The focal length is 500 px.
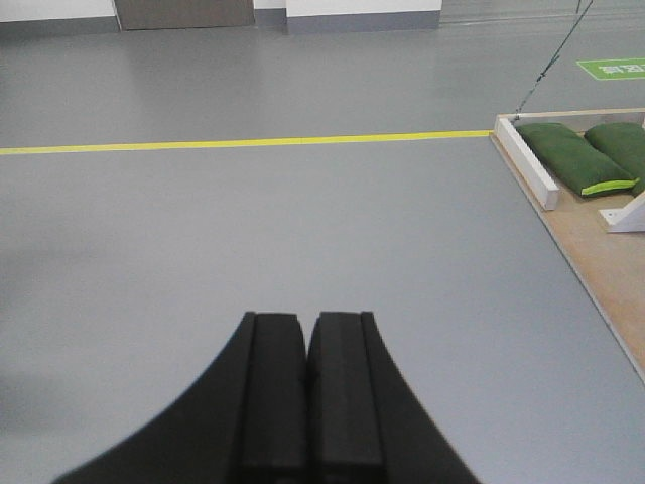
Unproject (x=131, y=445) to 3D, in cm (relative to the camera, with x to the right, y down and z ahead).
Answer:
(-3.0, 3.8, 8.5)

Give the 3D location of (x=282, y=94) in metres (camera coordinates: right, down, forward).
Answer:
(-0.133, -0.618, 2.459)

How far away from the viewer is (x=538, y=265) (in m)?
1.39

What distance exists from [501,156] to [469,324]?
0.86 metres

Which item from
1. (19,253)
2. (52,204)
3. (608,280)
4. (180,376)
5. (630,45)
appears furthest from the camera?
(630,45)

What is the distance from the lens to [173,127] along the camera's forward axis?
2230mm

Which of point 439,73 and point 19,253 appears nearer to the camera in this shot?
point 19,253

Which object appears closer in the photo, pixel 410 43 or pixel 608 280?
pixel 608 280

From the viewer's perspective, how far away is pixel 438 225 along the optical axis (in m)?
1.56

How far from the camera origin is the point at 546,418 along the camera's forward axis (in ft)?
3.38

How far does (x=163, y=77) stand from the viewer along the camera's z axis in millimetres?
2740

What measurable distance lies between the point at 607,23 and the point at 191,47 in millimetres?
2535

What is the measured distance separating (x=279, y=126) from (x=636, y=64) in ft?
6.05

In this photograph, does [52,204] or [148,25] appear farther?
[148,25]

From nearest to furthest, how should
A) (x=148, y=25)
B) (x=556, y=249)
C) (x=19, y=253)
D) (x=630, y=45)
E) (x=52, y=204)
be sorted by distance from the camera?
1. (x=556, y=249)
2. (x=19, y=253)
3. (x=52, y=204)
4. (x=630, y=45)
5. (x=148, y=25)

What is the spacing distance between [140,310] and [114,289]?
12.7 centimetres

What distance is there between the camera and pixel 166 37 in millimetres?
3320

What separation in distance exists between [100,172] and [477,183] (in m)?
1.41

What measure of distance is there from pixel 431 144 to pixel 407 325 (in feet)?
3.11

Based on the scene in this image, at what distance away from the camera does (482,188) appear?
171.0 centimetres

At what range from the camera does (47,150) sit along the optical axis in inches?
83.25

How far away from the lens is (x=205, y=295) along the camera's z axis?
1.37 meters

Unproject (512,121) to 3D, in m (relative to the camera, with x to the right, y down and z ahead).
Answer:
(0.775, -0.376, 1.919)
